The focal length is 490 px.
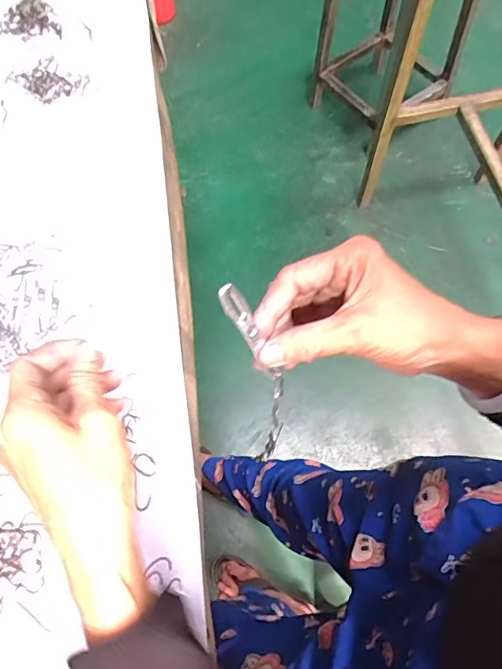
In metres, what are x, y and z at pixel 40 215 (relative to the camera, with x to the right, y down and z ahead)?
(-0.215, -0.122, 0.503)

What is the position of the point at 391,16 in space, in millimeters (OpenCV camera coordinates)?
(410, -933, 1439)

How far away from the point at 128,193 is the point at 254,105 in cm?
124.2

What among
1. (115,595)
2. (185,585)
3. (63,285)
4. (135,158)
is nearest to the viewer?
(115,595)

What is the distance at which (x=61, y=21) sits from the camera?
24.17 inches

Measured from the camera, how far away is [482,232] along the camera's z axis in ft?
4.75

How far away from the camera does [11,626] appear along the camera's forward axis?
36.2cm

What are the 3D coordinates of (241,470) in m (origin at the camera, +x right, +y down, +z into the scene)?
(-0.019, 0.263, 0.948)

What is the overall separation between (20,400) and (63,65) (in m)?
0.50

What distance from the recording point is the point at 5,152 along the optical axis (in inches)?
21.20

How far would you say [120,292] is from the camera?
0.47m

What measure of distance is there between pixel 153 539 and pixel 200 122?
1.43 m

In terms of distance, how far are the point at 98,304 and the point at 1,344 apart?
3.62 inches

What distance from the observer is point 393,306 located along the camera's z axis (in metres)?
0.26

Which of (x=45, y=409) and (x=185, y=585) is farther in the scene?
(x=185, y=585)

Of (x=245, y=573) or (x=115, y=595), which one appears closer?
(x=115, y=595)

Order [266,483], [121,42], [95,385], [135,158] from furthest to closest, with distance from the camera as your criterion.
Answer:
[266,483], [121,42], [135,158], [95,385]

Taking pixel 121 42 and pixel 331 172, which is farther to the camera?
pixel 331 172

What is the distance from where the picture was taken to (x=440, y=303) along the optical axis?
0.892 ft

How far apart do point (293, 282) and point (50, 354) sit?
0.14 meters

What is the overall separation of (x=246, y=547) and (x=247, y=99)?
1.36m

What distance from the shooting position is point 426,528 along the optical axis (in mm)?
458

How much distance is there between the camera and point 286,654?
51.0 centimetres
